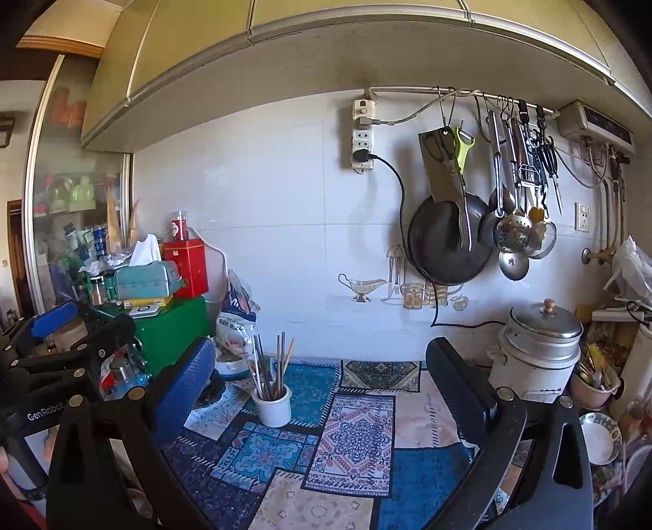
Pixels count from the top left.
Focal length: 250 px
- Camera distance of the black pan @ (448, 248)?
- 53.4 cm
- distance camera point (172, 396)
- 7.4 cm
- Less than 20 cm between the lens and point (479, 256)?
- No
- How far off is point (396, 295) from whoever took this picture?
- 67.1 cm
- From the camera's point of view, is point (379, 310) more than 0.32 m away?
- Yes
